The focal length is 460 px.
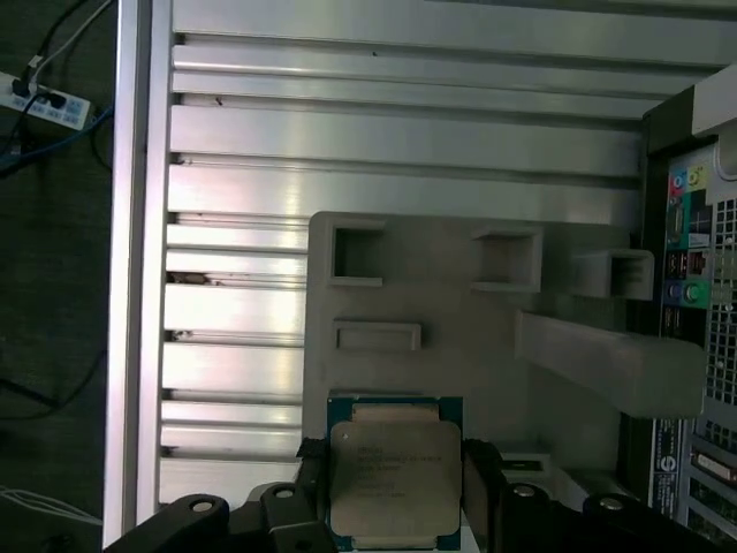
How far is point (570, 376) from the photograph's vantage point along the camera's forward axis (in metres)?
0.232

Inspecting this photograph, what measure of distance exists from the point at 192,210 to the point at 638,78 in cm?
31.7

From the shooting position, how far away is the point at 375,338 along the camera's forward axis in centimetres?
29.4

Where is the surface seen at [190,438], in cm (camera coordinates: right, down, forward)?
(-12.1, 10.7, 30.9)

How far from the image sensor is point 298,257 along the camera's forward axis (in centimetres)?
30.7

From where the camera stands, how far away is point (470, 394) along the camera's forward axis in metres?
0.306

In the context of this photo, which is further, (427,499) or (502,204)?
(502,204)

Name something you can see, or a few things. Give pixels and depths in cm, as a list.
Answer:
- grey fixture plate (462,312): 30.4 cm
- cpu (395,477): 14.3 cm

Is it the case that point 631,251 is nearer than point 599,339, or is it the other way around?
point 599,339

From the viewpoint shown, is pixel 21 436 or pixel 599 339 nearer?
pixel 599 339

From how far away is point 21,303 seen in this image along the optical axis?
1.095 m

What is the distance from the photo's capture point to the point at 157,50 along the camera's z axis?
0.979 ft

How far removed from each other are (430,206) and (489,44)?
11.8 cm

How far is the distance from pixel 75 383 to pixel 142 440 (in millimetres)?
992

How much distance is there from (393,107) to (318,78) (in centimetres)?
5.4

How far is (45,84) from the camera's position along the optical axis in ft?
3.539

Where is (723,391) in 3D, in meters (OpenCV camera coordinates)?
(0.194, 0.059, 0.245)

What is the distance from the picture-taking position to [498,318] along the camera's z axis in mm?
305
